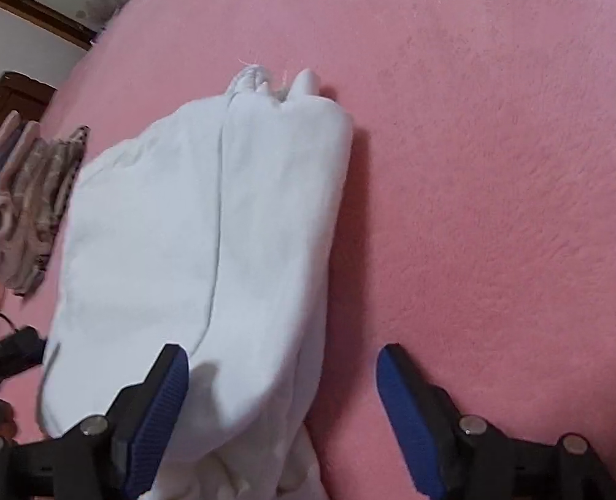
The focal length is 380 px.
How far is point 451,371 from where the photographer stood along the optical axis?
8.8cm

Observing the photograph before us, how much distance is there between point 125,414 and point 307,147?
0.097 m

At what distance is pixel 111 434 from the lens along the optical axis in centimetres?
6.5

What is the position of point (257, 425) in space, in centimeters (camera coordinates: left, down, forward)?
(1.4, 5.2, 10.3)

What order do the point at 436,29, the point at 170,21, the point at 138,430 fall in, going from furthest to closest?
the point at 170,21
the point at 436,29
the point at 138,430

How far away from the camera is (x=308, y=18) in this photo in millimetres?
178

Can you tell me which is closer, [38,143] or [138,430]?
[138,430]

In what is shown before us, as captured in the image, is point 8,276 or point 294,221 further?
point 8,276

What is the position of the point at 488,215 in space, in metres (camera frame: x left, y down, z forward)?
(-0.049, -0.009, 0.093)

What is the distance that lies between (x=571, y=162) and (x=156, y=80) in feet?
1.257

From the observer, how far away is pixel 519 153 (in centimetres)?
9.0

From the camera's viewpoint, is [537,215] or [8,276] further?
[8,276]

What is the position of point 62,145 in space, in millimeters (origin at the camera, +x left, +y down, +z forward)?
(408, -178, 516)

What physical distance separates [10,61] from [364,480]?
2615 millimetres

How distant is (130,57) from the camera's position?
21.06 inches

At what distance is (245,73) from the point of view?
0.156m

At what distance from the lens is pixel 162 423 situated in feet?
0.262

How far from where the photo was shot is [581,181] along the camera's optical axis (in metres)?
0.076

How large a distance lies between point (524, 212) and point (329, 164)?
0.062 meters

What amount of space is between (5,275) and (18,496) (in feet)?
2.172

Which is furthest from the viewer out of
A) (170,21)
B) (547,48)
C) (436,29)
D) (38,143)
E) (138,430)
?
(38,143)

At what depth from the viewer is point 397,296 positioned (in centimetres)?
10.5

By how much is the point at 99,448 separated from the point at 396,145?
119 mm
